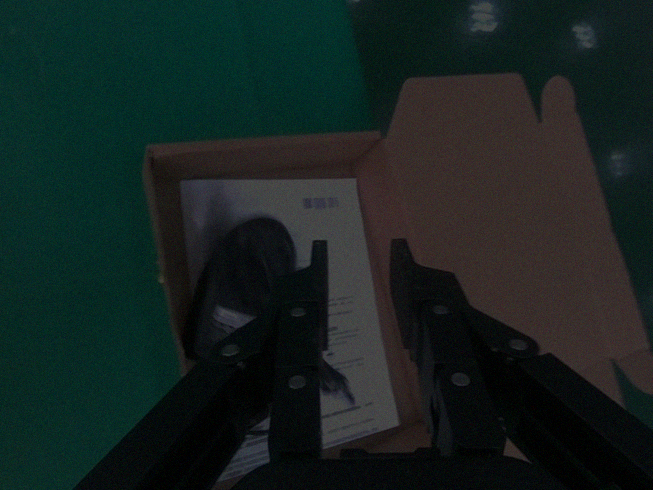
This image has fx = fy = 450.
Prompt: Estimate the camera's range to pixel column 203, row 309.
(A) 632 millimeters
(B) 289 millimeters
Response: B

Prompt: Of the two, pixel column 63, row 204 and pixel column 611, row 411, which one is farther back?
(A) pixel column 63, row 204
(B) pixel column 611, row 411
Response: A

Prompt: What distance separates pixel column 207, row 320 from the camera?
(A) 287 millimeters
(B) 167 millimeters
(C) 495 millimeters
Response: A

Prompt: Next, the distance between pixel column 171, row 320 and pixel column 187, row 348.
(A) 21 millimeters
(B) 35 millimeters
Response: A

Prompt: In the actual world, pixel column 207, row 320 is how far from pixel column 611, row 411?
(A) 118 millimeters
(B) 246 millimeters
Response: B

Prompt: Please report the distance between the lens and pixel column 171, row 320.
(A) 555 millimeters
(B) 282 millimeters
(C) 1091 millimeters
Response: B

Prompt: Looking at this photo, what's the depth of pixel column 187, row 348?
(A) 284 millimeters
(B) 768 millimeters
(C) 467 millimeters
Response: A

